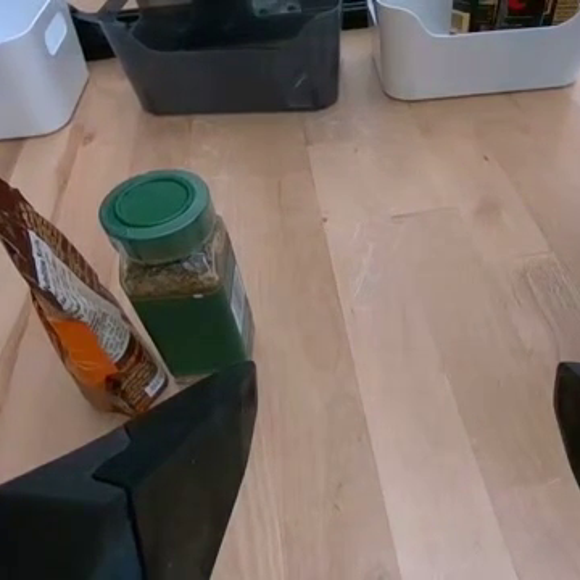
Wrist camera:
> Going left to right through the image, is the green-lidded jar at (x=174, y=274) the first of the green-lidded jar at (x=174, y=274) and the packet at (x=73, y=324) you would count?
no
> Which way, left or right in the image, would the packet at (x=73, y=324) be shoved if the green-lidded jar at (x=174, y=274) were pushed straight into it?
left
